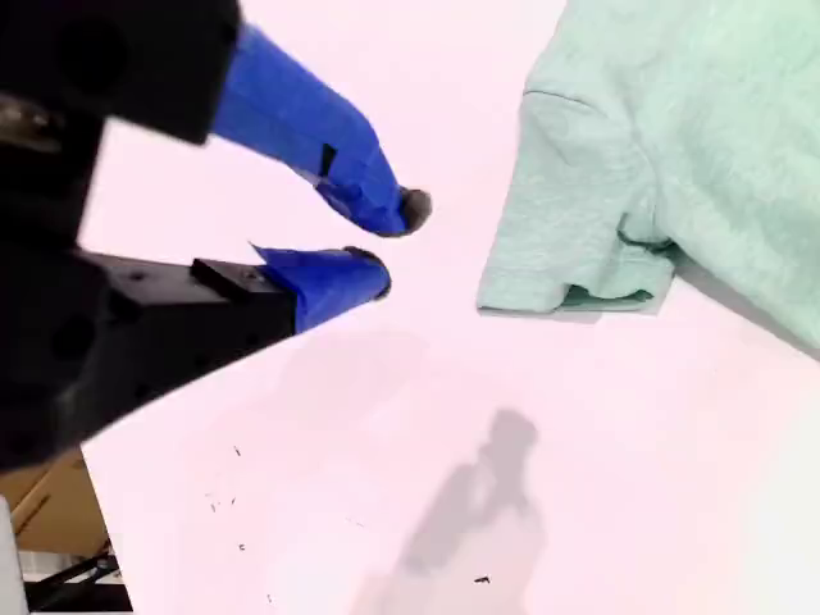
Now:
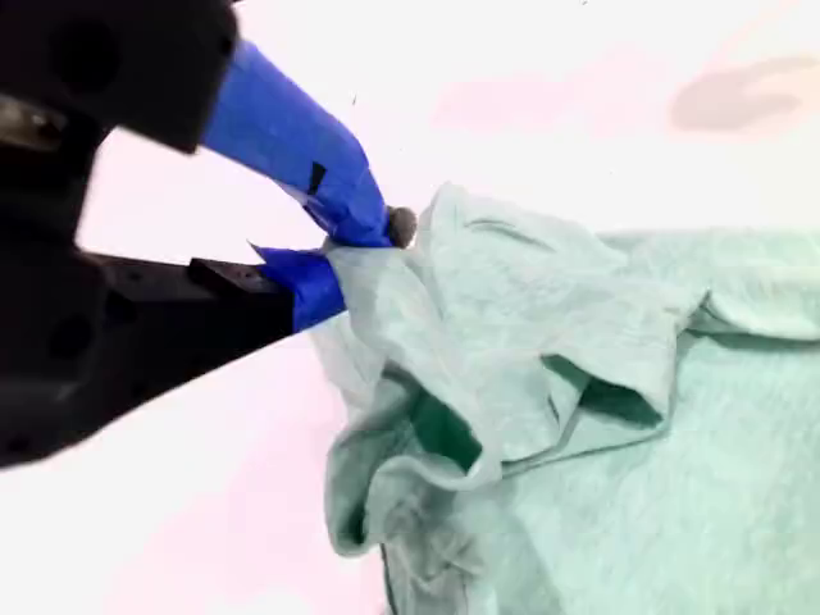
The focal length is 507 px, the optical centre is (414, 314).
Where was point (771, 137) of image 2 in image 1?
out of view
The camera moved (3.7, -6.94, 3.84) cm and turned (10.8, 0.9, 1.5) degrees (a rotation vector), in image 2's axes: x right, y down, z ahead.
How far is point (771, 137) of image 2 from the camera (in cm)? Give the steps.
Match in image 1: out of view, so can't triangulate
Depth by eye ≈ 12.0 cm
